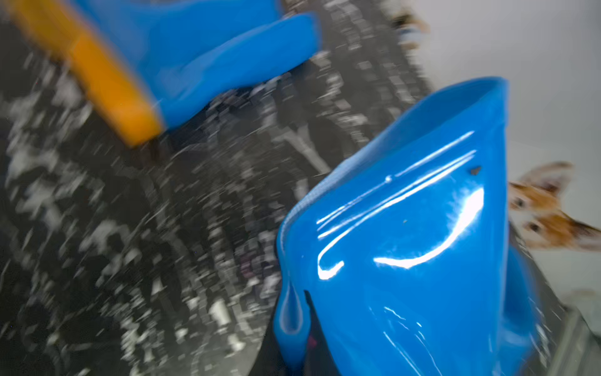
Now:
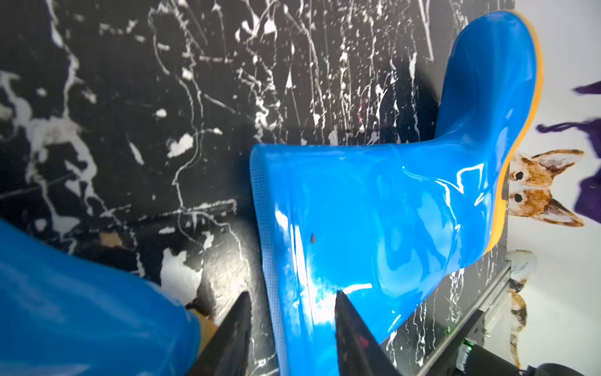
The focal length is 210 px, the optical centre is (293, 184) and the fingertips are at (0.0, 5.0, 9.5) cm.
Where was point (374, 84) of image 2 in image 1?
[257, 234]
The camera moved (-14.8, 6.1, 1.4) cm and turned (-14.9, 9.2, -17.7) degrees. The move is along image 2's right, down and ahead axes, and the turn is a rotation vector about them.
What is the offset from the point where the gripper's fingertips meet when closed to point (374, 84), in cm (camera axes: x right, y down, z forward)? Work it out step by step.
Same point in image 1: (257, 234)
Lens distortion: small
Corrected for the turn = (257, 234) rotated by (14.9, -9.2, 17.7) degrees = (217, 161)
Shift in x = 217 − 374 = -157 px
Pixels from centre = 217 − 293 = -76 px
Depth = (focal length × move right − pixels from centre × move ahead) ÷ shift = (210 × (-14.8) − (-76) × 1.4) ÷ (-157) = (-3108 − (-106.4)) ÷ (-157) = -3001.6 ÷ (-157) = 19.1 cm
Right of the camera ≈ 7.4 cm
Down from the camera ≈ -8.5 cm
From the fingertips = (right, down, depth) − fingertips = (7.4, -8.5, 19.1) − (0.0, 5.0, 9.5) = (7.4, -13.5, 9.6) cm
Is that point where the fingertips would close? no
